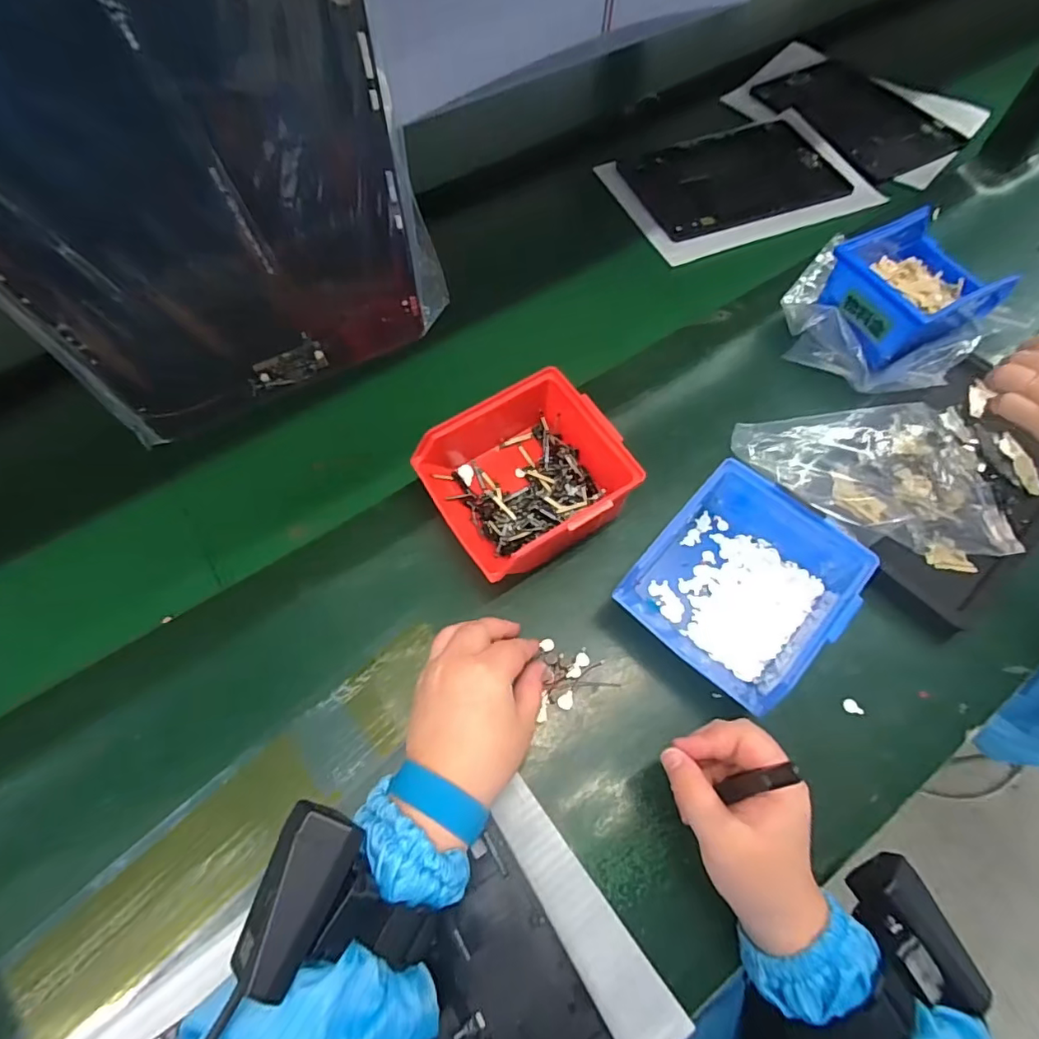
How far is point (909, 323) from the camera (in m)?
0.474
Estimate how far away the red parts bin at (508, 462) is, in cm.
42.6
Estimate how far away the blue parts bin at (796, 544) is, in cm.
38.4
